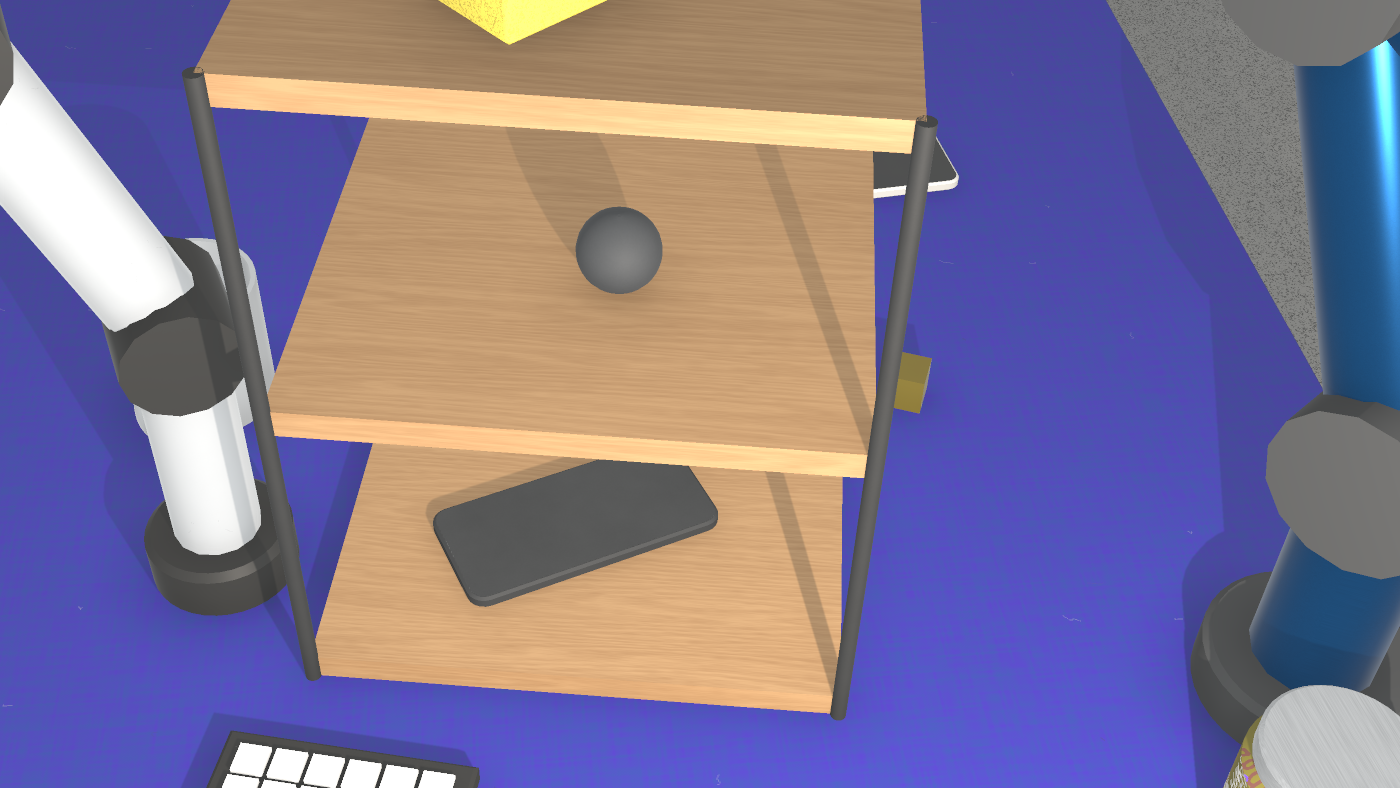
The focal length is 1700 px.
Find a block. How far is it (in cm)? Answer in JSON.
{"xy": [912, 382], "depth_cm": 105.7}
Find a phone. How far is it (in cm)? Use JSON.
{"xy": [569, 525], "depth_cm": 96.3}
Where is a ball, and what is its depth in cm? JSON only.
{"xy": [619, 250], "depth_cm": 81.4}
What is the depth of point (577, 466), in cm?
99.7
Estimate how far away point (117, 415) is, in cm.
104.8
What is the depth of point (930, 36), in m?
1.40
